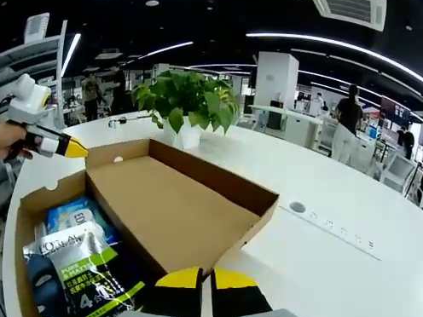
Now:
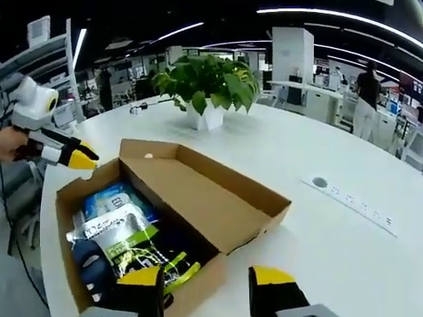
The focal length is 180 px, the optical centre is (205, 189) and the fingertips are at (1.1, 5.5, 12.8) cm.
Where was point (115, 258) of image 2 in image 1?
[68, 281]
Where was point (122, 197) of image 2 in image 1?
[85, 213]
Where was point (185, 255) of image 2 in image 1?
[143, 285]
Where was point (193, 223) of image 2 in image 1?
[148, 249]
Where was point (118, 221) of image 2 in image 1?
[76, 239]
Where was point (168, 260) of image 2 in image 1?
[124, 290]
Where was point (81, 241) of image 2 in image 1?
[36, 257]
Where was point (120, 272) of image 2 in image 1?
[72, 297]
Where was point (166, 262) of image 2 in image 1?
[122, 292]
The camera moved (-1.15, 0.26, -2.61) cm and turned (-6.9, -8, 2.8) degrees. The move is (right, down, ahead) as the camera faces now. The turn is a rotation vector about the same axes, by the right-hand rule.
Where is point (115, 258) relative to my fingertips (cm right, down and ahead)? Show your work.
In image 1: (68, 281)
Lens distortion: too large to triangulate
Depth ~ 18.1 cm
Right of the camera ~ -10.5 cm
Down from the camera ~ 8.1 cm
From the fingertips = (right, down, depth) - fingertips = (-10.5, 8.1, 18.1) - (1.1, 5.5, 12.8) = (-11.6, 2.6, 5.3) cm
Between the fingers? no
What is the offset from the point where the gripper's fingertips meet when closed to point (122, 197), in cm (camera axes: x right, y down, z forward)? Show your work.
In image 1: (85, 213)
Lens distortion: too large to triangulate
Depth ~ 32.1 cm
Right of the camera ~ -16.0 cm
Down from the camera ~ 1.5 cm
From the fingertips = (right, down, depth) - fingertips = (-16.0, 1.5, 32.1) - (1.1, 5.5, 12.8) = (-17.1, -4.0, 19.3) cm
Between the fingers? no
